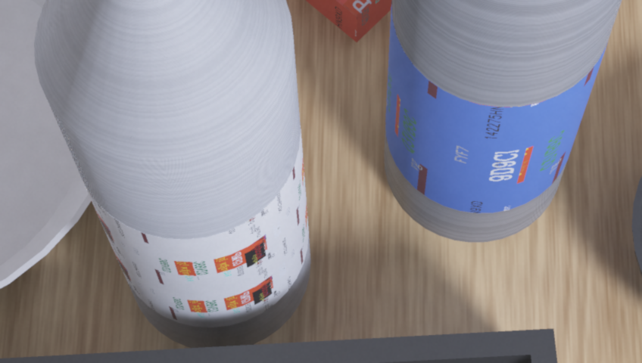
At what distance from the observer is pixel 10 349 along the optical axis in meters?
0.708

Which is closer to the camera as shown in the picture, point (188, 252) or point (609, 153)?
point (188, 252)

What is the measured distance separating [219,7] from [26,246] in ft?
0.939

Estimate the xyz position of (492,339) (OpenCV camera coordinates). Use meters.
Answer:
(0.072, 0.067, 0.627)

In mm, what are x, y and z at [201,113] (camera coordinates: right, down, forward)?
(-39, -22, 481)

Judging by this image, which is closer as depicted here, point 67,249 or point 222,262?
point 222,262

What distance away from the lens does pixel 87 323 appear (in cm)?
71.2

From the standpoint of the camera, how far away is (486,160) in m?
0.629

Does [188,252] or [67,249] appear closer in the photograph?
[188,252]

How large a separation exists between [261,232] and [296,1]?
0.730 ft

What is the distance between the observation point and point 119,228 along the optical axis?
0.575 metres

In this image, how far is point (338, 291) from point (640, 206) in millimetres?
148

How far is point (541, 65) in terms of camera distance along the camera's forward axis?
54.9 centimetres

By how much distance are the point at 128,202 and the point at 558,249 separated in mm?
262

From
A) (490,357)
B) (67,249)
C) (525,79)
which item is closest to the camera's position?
(525,79)

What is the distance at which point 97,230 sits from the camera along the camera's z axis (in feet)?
2.393

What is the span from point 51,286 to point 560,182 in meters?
0.253

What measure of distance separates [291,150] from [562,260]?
0.213 metres

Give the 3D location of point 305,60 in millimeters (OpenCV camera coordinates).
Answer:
(-8, -62, 762)

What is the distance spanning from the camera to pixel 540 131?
2.002 feet

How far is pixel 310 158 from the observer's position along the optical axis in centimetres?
74.2

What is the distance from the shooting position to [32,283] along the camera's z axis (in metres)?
0.720

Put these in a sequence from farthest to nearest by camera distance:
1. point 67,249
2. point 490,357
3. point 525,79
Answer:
point 67,249 → point 490,357 → point 525,79
